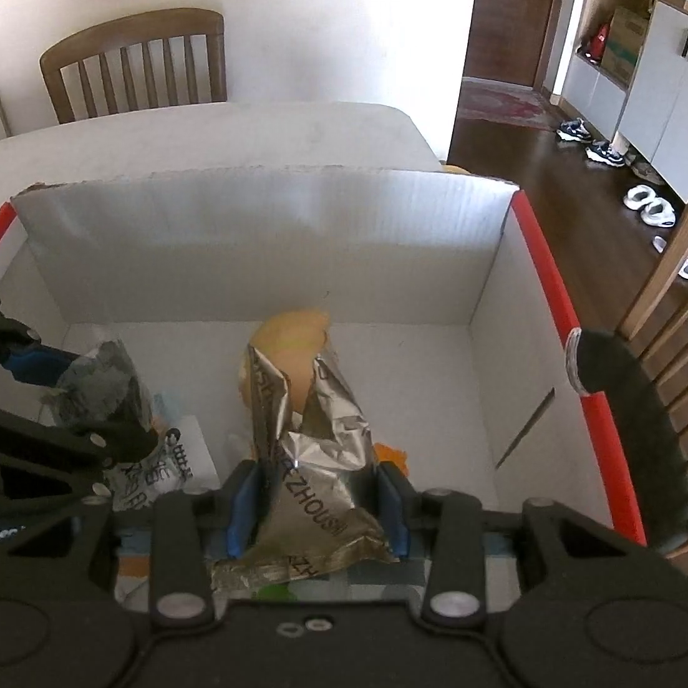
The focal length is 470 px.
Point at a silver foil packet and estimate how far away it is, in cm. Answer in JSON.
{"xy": [317, 459], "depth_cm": 13.4}
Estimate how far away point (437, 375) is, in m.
0.274
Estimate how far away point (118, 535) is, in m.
0.081
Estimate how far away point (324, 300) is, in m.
0.280
